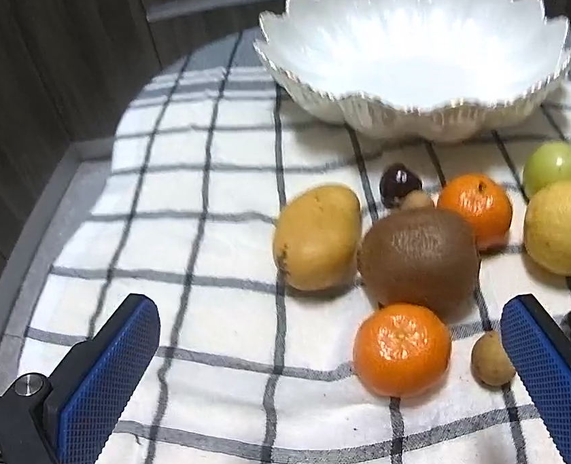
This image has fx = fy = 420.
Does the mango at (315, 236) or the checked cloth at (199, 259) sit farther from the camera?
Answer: the checked cloth
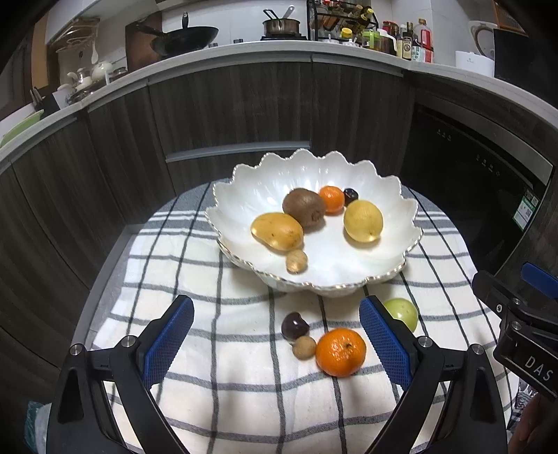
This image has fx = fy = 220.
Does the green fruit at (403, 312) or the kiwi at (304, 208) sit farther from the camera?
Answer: the kiwi
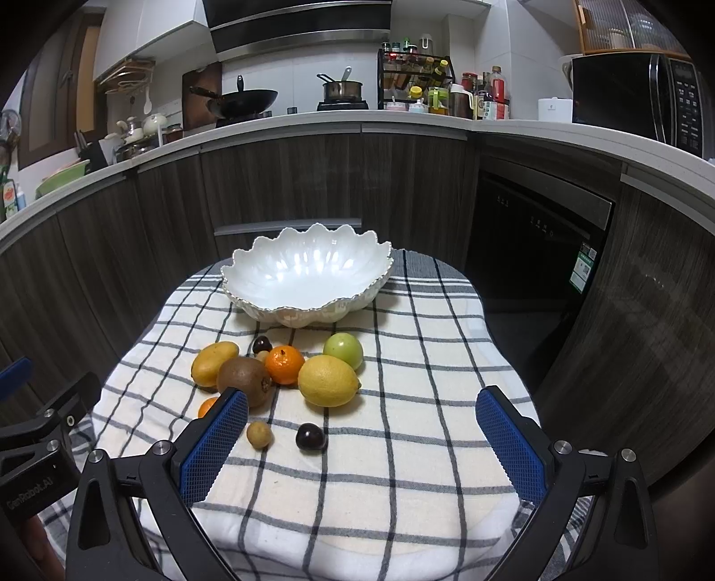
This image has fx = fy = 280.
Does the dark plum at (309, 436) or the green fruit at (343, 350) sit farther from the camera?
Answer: the green fruit
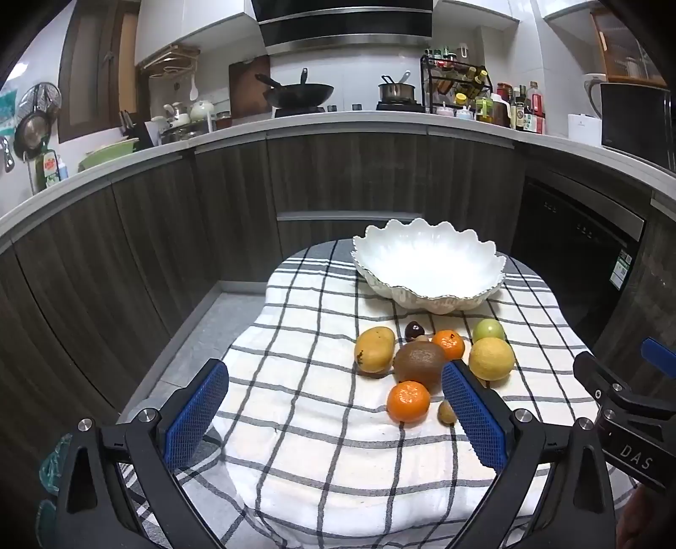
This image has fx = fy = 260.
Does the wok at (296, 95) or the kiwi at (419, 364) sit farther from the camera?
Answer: the wok
